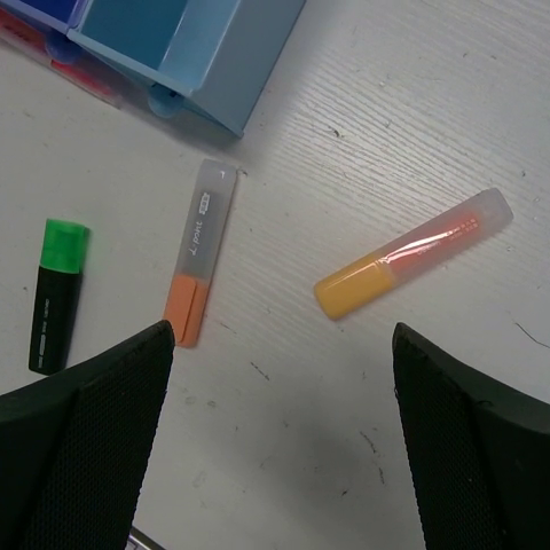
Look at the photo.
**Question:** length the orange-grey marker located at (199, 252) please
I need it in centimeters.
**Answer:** 11.5cm

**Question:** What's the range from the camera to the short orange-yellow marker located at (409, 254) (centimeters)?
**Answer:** 25.1cm

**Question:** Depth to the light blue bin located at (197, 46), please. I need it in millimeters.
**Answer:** 280mm

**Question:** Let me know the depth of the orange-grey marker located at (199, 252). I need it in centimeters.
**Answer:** 27.6cm

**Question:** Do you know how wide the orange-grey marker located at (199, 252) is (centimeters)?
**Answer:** 2.3cm

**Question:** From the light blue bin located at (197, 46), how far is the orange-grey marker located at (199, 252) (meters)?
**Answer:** 0.130m

